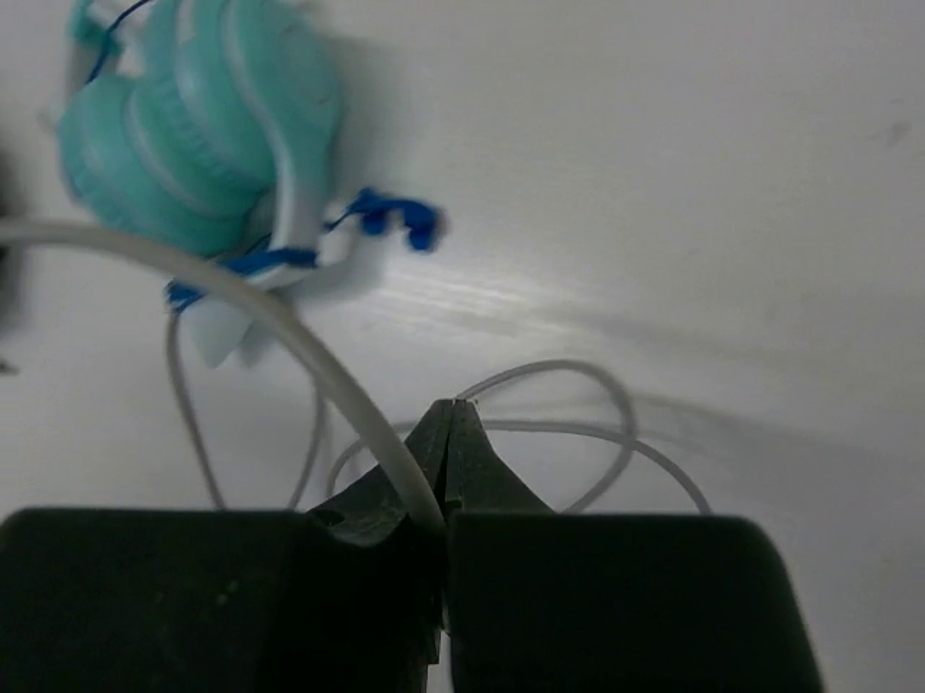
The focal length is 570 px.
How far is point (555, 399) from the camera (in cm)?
25.1
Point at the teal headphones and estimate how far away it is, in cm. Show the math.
Pixel: (175, 150)
Opposite edges: (58, 127), (336, 127)
Size in the image = 336 − 58 = 278 px
Actual size ≈ 11.9 cm
Distance from the camera = focal length × actual size / size in the image = 570 × 11.9 / 278 = 24.4 cm
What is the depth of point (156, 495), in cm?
32.8
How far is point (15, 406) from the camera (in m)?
0.37
